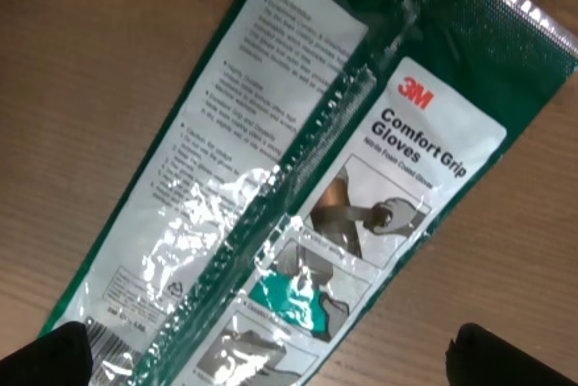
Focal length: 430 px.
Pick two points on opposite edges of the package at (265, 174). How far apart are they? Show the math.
Actual size ≈ 13.0 cm
Opposite edges: (179, 99), (388, 280)
Apparent size = √((388 - 179)² + (280 - 99)²) = 276 px
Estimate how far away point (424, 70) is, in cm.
18.0
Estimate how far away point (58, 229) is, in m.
0.22
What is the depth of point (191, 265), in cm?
20.8
